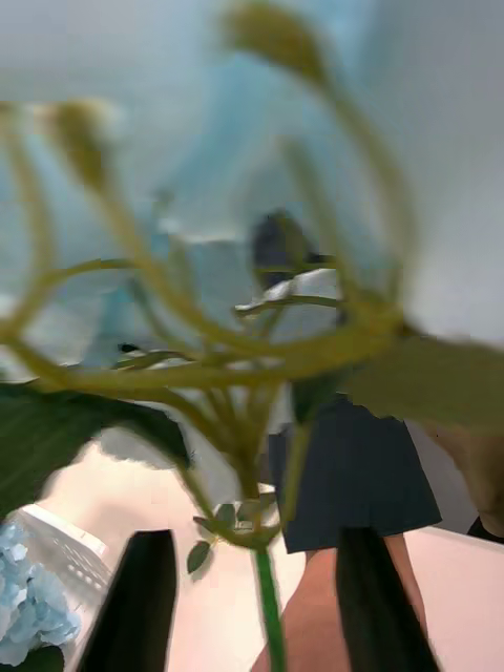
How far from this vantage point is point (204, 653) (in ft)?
1.52

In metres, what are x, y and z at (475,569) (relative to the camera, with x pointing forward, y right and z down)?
(0.417, 0.234, 0.238)

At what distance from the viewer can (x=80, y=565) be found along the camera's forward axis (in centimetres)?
62.3

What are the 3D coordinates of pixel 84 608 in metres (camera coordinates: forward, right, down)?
(0.566, -0.225, 0.377)

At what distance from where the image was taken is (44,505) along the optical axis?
2.656ft

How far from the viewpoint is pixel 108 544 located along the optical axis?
658 millimetres

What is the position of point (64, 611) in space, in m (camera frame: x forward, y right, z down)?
(0.541, -0.242, 0.364)

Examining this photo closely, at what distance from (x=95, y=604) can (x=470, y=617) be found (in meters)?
0.47

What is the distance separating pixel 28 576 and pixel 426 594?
1.588ft

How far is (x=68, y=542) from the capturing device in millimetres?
588

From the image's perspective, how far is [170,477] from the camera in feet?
2.38

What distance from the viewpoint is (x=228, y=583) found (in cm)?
52.0

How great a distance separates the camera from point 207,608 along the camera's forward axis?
504 mm

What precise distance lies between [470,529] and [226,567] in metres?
0.30

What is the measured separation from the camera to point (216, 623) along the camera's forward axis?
484 mm
